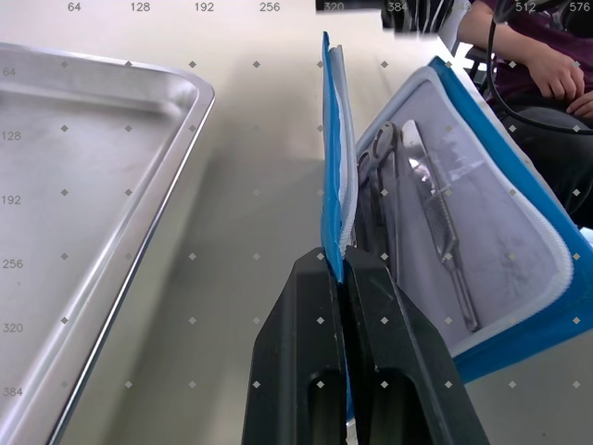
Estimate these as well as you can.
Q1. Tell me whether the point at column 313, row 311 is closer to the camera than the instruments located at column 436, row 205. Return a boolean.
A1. True

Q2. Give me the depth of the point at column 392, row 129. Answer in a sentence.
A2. Along the camera's viewing axis, the point at column 392, row 129 is 18.9 cm out.

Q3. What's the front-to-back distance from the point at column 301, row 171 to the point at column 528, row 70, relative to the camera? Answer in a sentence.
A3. Compared with the point at column 301, row 171, the point at column 528, row 70 is farther from the lens by 67.3 cm.

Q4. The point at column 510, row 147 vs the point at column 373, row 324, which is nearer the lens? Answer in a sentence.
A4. For the point at column 510, row 147 versus the point at column 373, row 324, closer to the camera is the point at column 373, row 324.

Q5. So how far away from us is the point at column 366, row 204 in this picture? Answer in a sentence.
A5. The distance between the lens and the point at column 366, row 204 is 18.9 cm.

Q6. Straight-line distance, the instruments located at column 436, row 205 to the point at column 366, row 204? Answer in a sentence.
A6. The instruments located at column 436, row 205 and the point at column 366, row 204 sit about 4.7 cm from each other.

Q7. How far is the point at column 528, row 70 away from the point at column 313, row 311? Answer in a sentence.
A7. The 3D distance between the point at column 528, row 70 and the point at column 313, row 311 comes to 110.5 cm.

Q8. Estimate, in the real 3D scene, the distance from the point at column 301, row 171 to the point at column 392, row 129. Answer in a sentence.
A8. The distance from the point at column 301, row 171 to the point at column 392, row 129 is 7.3 cm.

